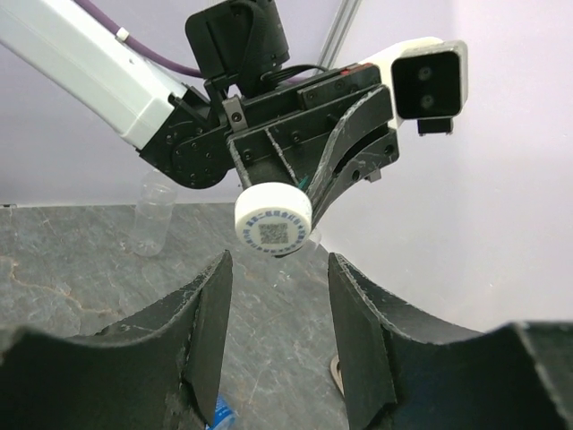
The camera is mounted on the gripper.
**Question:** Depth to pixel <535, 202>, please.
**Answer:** Roughly 0.588 m

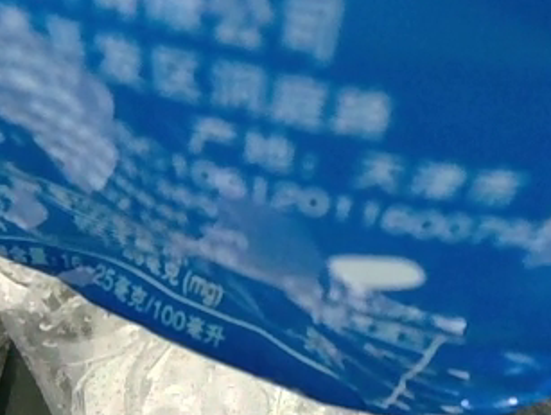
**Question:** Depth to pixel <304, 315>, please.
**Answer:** Roughly 0.066 m

